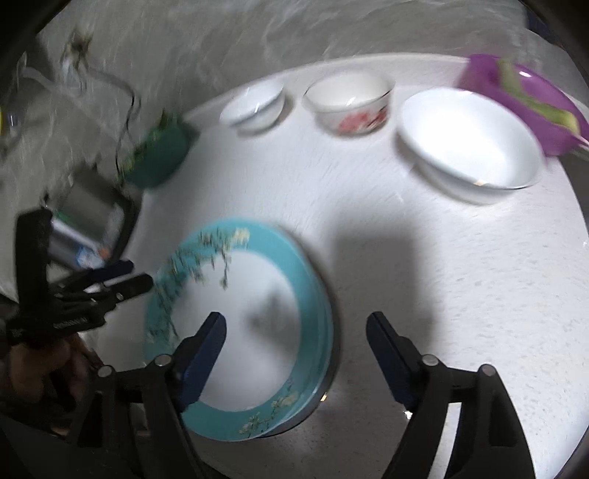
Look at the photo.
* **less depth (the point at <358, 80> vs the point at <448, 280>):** point at <448, 280>
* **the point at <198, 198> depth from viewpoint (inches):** 12.5
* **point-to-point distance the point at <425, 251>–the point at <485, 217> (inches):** 3.1
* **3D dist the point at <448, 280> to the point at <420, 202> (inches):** 3.1
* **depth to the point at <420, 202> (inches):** 7.4
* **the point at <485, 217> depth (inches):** 6.3
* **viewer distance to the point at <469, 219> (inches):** 6.6
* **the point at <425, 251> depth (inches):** 6.8
